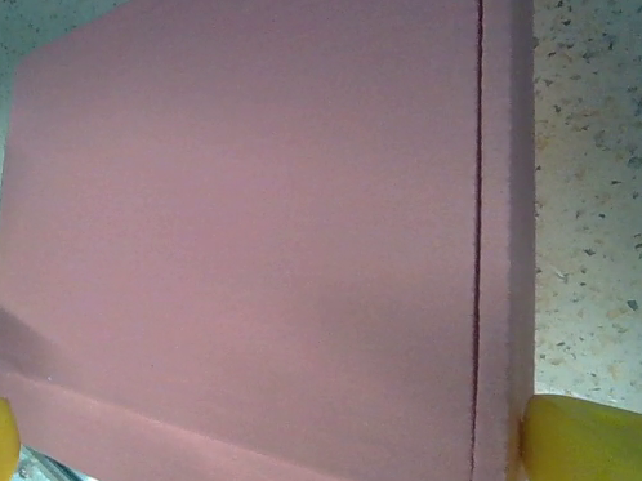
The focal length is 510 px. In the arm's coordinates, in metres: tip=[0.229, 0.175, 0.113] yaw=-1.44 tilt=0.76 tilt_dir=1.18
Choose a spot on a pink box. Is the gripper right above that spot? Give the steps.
Pink box: pixel (263, 299)
Where the gripper would land: (316, 392)
Error right in the image ≈ -0.017 m
Error up in the image ≈ 0.016 m
Image right, in the arm's axes = (cos(yaw), sin(yaw)) = (cos(-1.44), sin(-1.44)) = (0.130, -0.991)
Image up, in the arm's axes = (-sin(yaw), cos(yaw)) = (0.991, 0.130)
Move = error right * image right + error up * image up = -0.017 * (0.130, -0.991) + 0.016 * (0.991, 0.130) = (0.014, 0.019) m
New position = tip + move = (0.229, 0.175) + (0.014, 0.019) = (0.243, 0.194) m
Length of the move = sqrt(0.014^2 + 0.019^2) = 0.024 m
Lined up (within 0.02 m)? 0.024 >= 0.02, so no
